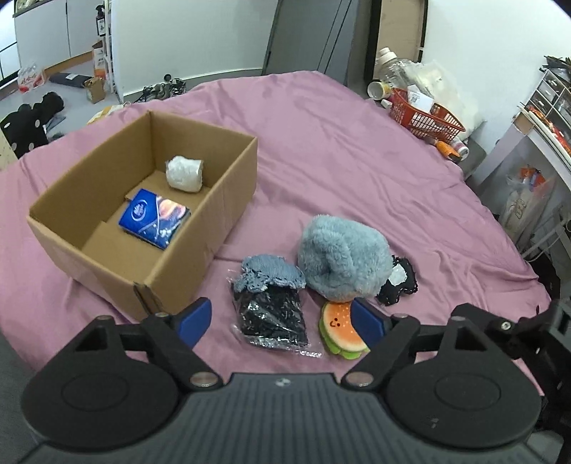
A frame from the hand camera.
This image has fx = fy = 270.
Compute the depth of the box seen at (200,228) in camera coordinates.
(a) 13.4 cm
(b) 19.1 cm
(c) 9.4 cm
b
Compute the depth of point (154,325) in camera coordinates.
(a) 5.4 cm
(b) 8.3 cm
b
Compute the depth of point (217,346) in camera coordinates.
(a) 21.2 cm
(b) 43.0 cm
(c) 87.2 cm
a
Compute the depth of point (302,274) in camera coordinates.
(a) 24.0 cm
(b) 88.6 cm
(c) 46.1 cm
a
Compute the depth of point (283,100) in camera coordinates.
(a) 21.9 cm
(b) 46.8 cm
b
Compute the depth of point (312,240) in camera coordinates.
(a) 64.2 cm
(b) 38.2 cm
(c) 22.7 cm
c
